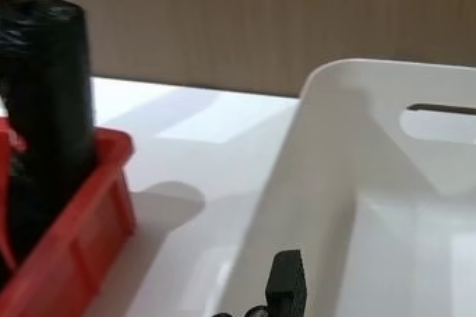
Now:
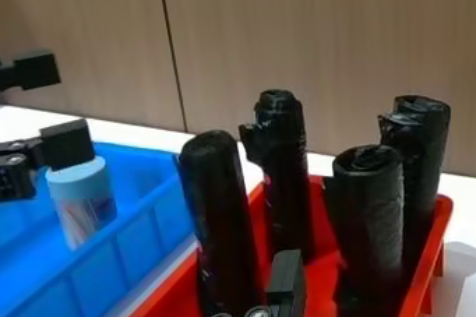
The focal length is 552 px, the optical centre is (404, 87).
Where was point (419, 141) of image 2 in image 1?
[32, 67]
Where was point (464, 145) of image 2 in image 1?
[203, 52]
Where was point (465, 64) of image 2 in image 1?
out of view
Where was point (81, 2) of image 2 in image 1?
out of view
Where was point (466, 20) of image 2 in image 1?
out of view
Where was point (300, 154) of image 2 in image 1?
out of view
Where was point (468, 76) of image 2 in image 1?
out of view
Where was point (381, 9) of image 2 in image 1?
out of view
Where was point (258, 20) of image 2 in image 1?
out of view
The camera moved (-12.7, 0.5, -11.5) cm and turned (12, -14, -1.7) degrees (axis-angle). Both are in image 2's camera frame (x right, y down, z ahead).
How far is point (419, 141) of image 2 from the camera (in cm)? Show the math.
Same point in image 1: (32, 67)
Lens distortion: small
Corrected for the turn = (32, 67) rotated by (-12, 14, 1.7) degrees = (200, 171)
Parallax in x = 200 − 419 = -219 px
Pixels from centre = 200 − 404 = -204 px
Depth = (focal length × move right − pixels from centre × move ahead) ÷ parallax = (552 × (-12.7) − (-204) × (-11.5)) ÷ (-219) = (-7010.4 − 2346) ÷ (-219) = -9356.4 ÷ (-219) = 42.7 cm
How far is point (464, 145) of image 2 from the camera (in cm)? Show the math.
Same point in image 1: (203, 52)
Lens distortion: small
Corrected for the turn = (203, 52) rotated by (-12, 14, 1.7) degrees = (345, 164)
Parallax in x = 345 − 464 = -119 px
Pixels from centre = 345 − 404 = -59 px
Depth = (focal length × move right − pixels from centre × move ahead) ÷ parallax = (552 × (-12.7) − (-59) × (-11.5)) ÷ (-119) = (-7010.4 − 678.5) ÷ (-119) = -7688.9 ÷ (-119) = 64.6 cm
